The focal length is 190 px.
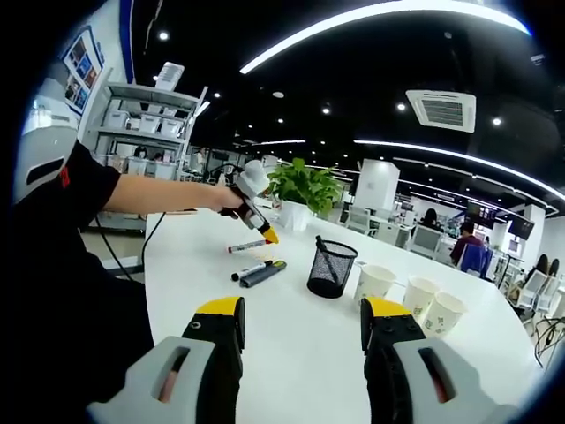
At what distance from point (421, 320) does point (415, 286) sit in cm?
7.6

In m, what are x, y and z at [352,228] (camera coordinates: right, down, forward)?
(1.020, 0.254, 3.263)

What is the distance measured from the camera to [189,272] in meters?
0.303

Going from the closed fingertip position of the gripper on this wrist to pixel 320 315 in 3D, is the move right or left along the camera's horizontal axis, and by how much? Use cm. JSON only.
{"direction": "right", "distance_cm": 3.1}

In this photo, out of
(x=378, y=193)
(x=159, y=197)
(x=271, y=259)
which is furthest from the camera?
(x=378, y=193)

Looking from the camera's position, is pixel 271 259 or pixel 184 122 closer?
pixel 271 259

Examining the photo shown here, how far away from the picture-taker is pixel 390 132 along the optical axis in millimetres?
3456

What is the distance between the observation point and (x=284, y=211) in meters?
0.872

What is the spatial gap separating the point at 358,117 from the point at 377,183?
6.723 ft

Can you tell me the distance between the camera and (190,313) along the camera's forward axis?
8.04 inches

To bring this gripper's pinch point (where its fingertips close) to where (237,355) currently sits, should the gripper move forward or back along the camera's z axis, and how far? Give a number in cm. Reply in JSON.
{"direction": "back", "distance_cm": 6.6}

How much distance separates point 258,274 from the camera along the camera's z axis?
354 mm

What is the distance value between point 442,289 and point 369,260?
1.025ft

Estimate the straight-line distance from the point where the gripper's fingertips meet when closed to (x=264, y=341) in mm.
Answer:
141

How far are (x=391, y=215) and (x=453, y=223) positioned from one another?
2720mm

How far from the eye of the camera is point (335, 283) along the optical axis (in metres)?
0.344

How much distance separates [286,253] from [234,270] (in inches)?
8.29

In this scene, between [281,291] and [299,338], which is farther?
[281,291]

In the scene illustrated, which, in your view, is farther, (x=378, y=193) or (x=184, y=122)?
(x=378, y=193)

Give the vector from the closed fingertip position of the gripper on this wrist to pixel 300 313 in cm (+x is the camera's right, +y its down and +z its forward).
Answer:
(-0.4, 10.9, 15.2)

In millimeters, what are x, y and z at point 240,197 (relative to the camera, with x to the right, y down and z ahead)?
(-122, -37, 396)

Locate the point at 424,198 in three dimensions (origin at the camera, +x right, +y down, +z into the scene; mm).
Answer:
(4079, -509, 4928)

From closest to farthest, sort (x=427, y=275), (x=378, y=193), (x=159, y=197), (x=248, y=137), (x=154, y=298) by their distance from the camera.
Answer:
(x=154, y=298), (x=159, y=197), (x=427, y=275), (x=378, y=193), (x=248, y=137)

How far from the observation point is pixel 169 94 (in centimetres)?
154.9

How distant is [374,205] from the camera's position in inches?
186.80

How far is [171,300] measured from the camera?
21.1 centimetres

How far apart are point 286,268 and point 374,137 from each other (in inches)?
179.07
